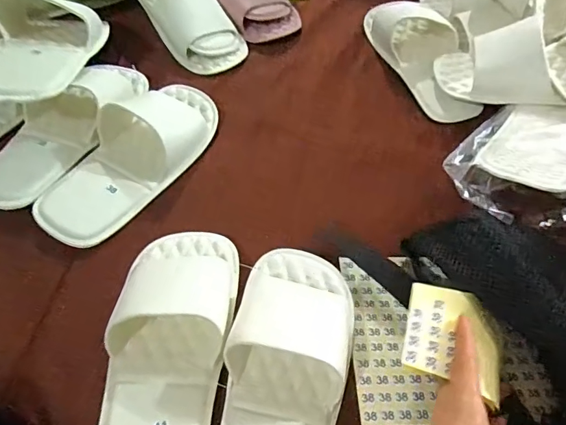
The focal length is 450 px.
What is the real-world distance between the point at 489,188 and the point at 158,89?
0.39m

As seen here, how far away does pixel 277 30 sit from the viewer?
65.8 cm

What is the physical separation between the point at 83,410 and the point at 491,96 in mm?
549

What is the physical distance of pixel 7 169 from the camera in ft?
1.49

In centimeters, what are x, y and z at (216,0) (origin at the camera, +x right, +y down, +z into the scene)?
(-9.0, -28.4, 63.3)

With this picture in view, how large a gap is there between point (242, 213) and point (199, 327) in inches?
6.23

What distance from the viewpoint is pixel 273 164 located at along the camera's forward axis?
532 millimetres

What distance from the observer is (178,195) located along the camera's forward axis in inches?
18.99

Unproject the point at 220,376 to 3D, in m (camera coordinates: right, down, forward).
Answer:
(-0.050, 0.132, 0.352)

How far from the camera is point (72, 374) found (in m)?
0.39

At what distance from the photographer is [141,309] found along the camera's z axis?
351 millimetres

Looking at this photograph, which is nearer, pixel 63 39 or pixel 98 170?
pixel 98 170

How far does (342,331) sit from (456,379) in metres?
0.10

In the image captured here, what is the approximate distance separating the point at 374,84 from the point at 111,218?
14.90 inches

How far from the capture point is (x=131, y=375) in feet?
1.13

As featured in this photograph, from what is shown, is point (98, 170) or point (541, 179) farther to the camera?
point (98, 170)

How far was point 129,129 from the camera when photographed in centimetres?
50.3

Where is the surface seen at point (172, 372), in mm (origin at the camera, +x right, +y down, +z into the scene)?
(-88, 128, 350)

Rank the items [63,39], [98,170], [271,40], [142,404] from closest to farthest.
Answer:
1. [142,404]
2. [98,170]
3. [63,39]
4. [271,40]

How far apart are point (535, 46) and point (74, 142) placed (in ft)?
1.72

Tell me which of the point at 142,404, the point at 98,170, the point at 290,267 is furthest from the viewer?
the point at 98,170

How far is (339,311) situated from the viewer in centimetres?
38.0

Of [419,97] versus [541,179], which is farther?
[419,97]
